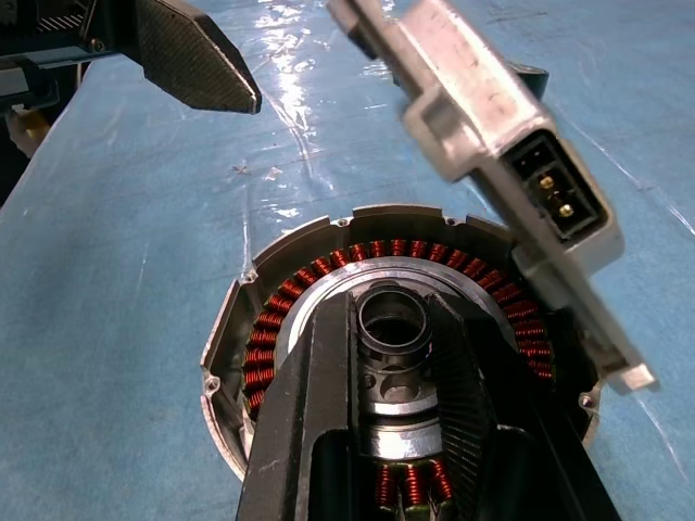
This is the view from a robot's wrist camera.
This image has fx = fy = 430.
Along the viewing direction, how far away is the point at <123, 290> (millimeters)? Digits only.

178

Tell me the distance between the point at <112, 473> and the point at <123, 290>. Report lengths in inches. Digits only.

3.0

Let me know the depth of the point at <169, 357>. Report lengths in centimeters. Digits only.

15.2

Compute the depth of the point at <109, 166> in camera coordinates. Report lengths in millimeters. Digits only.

252

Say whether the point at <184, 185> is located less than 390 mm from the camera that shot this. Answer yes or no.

yes

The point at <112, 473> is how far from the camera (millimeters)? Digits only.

125

